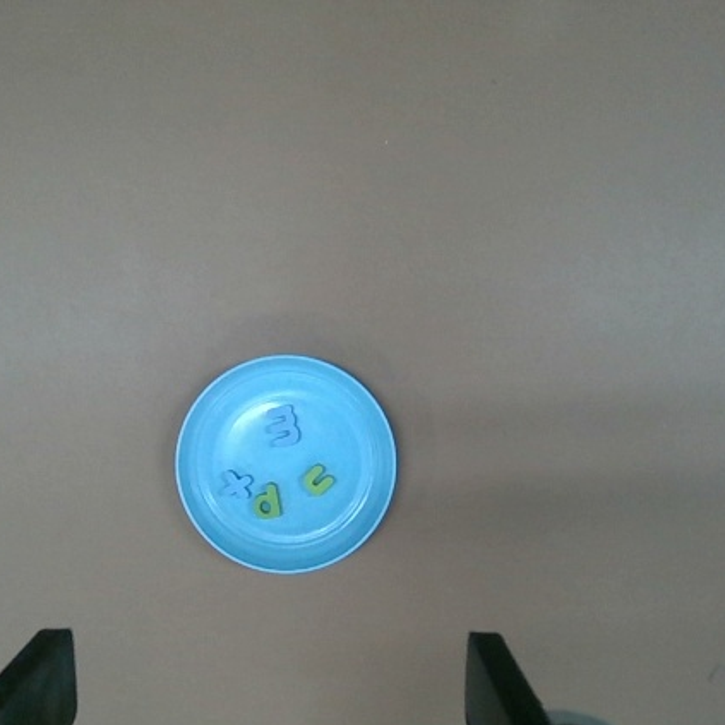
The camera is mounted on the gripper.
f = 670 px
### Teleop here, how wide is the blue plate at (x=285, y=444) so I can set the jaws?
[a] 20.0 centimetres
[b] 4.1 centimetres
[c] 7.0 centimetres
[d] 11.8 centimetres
a

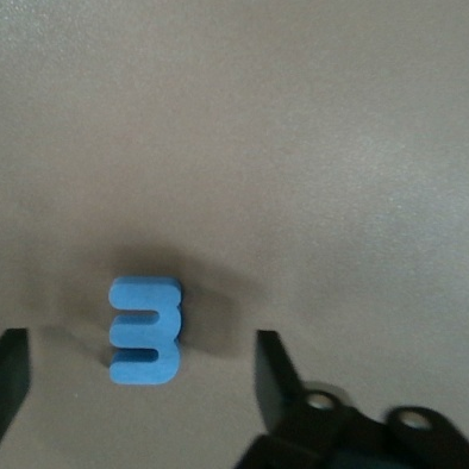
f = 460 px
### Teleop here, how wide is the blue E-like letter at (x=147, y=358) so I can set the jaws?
2.3 centimetres.

